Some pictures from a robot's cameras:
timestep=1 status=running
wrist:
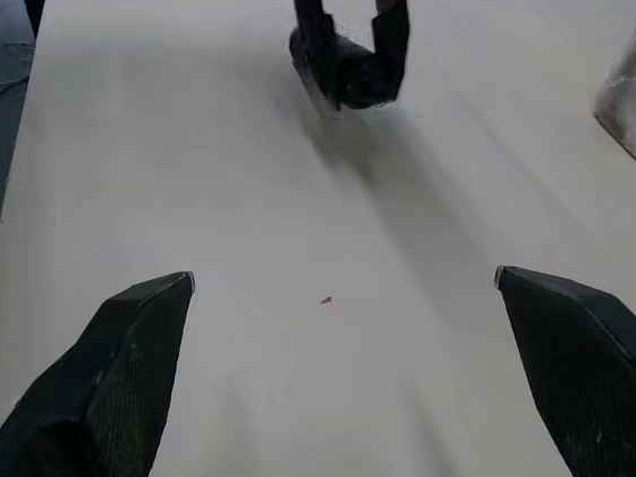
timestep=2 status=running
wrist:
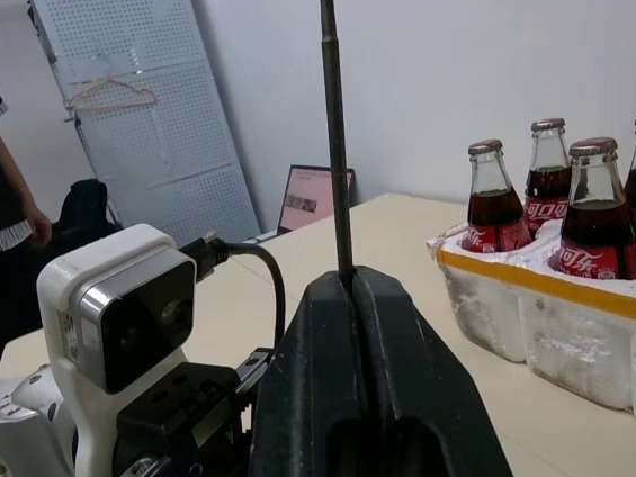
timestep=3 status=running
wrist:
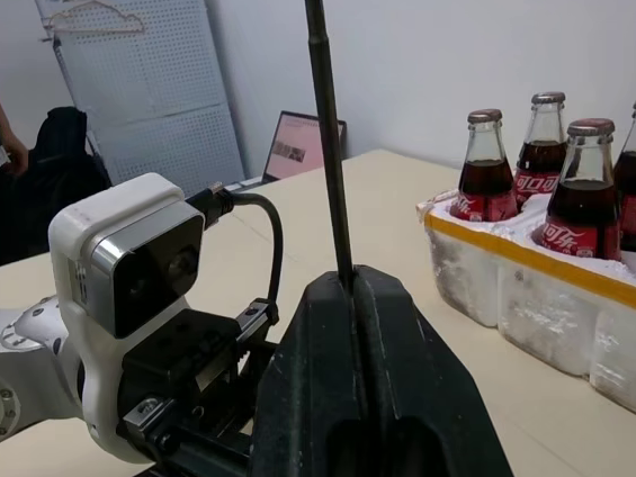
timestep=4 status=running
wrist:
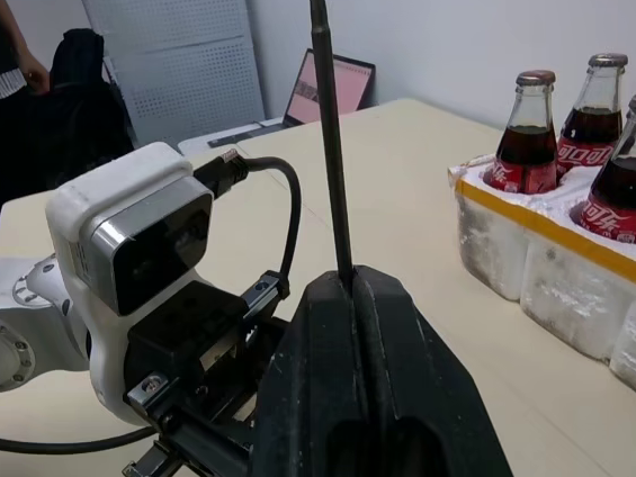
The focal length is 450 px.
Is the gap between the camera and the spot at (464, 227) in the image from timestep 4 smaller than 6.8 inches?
No
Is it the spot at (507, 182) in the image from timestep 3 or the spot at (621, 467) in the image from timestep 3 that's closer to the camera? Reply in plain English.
It looks like the spot at (621, 467) in the image from timestep 3 is nearer.
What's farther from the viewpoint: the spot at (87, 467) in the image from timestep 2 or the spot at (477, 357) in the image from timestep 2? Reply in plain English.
I'd go with the spot at (477, 357) in the image from timestep 2.
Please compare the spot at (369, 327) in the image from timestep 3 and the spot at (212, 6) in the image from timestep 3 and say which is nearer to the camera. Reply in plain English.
The spot at (369, 327) in the image from timestep 3 is in front.
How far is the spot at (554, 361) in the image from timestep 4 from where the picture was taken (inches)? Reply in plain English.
13.4 inches from the camera.
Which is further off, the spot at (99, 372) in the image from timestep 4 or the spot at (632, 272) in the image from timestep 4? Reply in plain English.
the spot at (632, 272) in the image from timestep 4
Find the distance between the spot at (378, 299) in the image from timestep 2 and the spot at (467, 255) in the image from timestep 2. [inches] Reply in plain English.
12.8 inches or so.
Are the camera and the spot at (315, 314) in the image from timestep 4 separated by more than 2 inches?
Yes
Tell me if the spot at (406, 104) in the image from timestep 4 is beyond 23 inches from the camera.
Yes
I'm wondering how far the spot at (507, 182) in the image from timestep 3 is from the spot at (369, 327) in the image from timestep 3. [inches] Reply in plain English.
It's about 13.9 inches.
